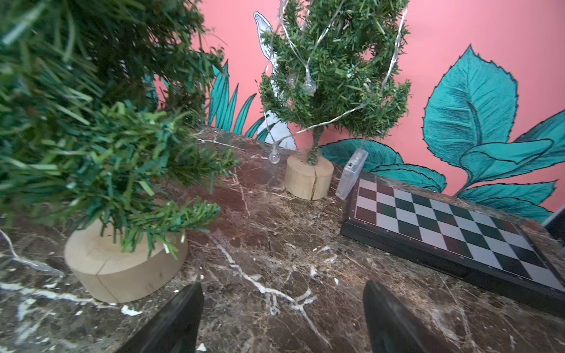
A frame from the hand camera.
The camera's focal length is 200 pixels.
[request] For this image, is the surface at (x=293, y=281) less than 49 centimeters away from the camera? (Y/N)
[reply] Y
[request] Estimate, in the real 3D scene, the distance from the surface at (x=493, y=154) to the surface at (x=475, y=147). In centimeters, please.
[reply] Approximately 3.4 centimeters.
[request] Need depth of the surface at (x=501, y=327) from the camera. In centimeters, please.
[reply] It's about 22.9 centimeters away.
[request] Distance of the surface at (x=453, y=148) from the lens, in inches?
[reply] The camera is 17.3 inches from the surface at (x=453, y=148).
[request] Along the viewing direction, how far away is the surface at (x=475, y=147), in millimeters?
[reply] 425 millimeters, roughly.
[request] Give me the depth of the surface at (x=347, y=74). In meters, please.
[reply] Looks like 0.215 meters.
